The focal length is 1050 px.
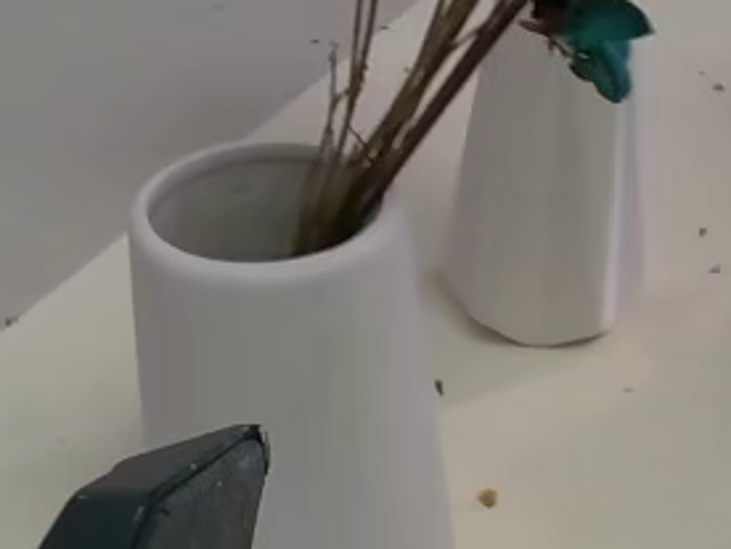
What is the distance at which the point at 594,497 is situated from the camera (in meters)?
0.323

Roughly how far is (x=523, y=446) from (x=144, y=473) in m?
0.269

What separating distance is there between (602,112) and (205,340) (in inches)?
7.46

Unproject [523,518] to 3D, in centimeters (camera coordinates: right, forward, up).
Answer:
(4.9, 31.8, -7.7)

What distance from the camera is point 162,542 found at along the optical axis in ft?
0.255

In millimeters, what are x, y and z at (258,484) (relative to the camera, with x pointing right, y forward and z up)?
(-10, 103, -21)

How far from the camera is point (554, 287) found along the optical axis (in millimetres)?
376

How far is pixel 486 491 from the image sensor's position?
0.328m

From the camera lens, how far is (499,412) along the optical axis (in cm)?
35.8

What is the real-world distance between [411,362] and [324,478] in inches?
1.32

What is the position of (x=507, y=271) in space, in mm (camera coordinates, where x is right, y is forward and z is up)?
(51, 373, 1)

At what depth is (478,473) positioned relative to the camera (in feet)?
1.099

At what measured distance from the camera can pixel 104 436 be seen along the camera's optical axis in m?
0.361

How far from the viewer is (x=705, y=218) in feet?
1.483

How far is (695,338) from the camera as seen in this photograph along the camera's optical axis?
15.18 inches

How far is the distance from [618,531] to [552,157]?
127 millimetres
